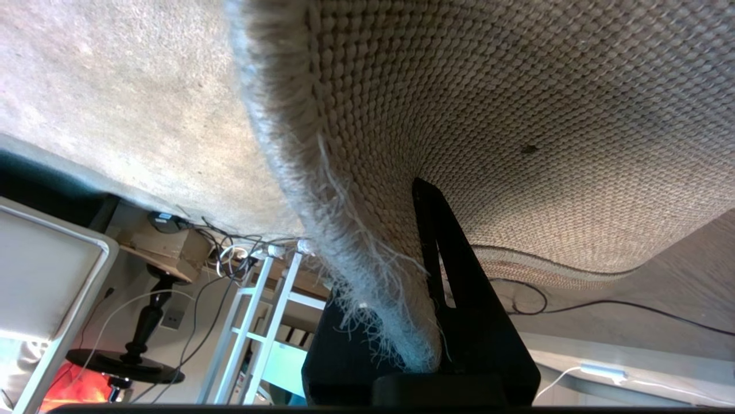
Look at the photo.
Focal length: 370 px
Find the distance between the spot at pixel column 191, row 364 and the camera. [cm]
approx. 149.2 cm
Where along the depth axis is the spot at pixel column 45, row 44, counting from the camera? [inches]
approx. 17.0 in
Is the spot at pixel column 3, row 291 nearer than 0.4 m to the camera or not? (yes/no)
no
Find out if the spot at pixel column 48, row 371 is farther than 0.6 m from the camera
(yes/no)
yes
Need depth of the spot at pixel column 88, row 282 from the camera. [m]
approx. 0.939 m
